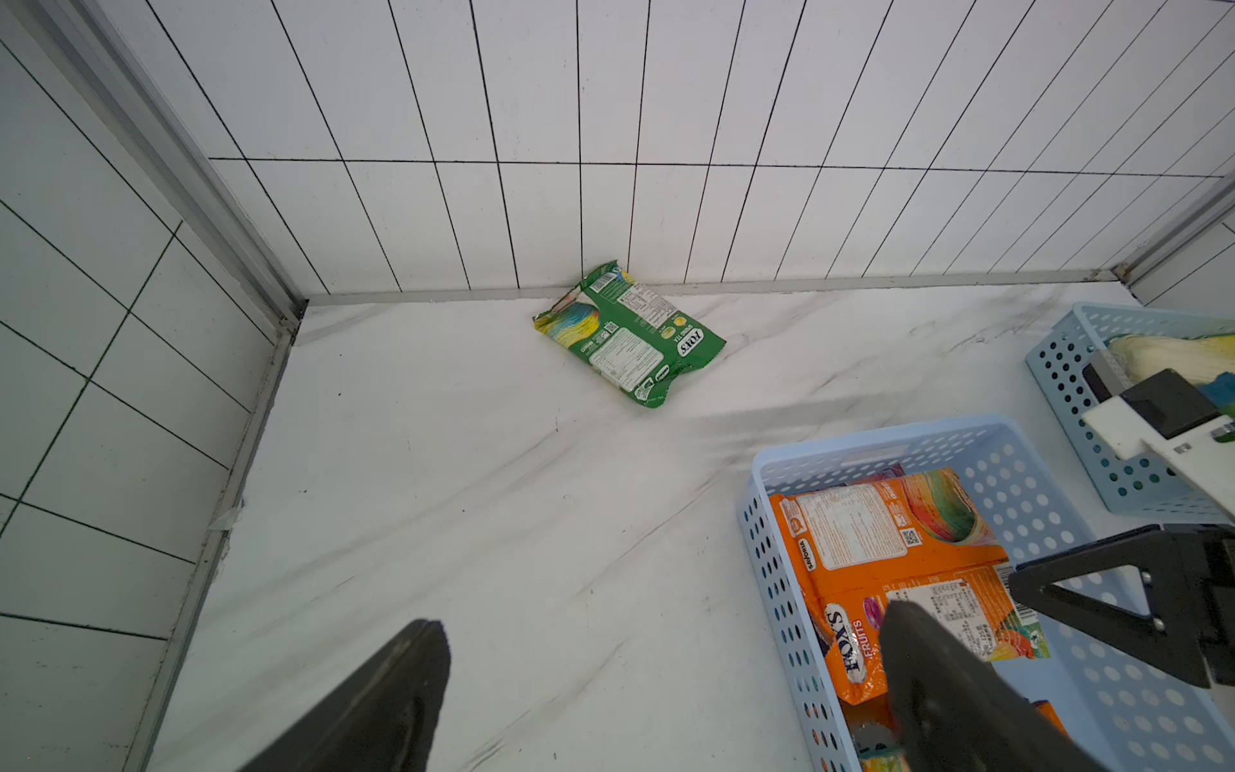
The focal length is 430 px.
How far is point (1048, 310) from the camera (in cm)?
60.1
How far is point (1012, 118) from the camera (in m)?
0.452
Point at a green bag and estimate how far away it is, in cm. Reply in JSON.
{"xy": [611, 320], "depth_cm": 47.6}
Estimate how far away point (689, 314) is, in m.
0.522
